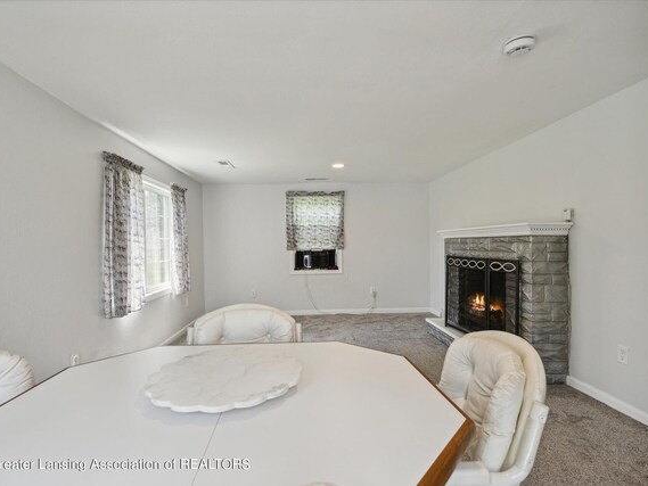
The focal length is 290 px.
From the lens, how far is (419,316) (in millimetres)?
4835

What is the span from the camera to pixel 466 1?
129 centimetres

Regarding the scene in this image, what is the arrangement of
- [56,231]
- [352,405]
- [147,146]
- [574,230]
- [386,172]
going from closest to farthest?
1. [352,405]
2. [56,231]
3. [574,230]
4. [147,146]
5. [386,172]

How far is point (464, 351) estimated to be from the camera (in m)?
1.31

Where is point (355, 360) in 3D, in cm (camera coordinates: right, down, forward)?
(14, 53, 132)

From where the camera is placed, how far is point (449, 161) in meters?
3.85

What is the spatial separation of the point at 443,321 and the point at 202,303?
3790 mm

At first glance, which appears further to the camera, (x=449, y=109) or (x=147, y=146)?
(x=147, y=146)

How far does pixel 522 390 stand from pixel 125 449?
1.19 metres

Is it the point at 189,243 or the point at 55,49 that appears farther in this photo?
the point at 189,243

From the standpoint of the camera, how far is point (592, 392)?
2345 mm

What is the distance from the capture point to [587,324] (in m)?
2.42

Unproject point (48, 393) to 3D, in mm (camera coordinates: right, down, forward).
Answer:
(-998, 543, 1019)

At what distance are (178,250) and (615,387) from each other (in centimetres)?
453

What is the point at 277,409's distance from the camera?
91cm

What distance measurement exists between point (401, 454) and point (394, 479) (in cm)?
9

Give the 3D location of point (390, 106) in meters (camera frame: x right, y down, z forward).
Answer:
(0.50, -1.05, 2.24)

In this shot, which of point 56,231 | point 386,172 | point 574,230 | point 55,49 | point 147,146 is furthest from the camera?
point 386,172

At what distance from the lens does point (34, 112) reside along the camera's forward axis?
1859mm

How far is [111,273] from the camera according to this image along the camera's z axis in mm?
2453

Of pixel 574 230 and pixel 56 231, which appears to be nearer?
pixel 56 231

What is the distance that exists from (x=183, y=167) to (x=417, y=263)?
4.04 metres

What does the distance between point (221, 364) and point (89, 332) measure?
1.85 meters
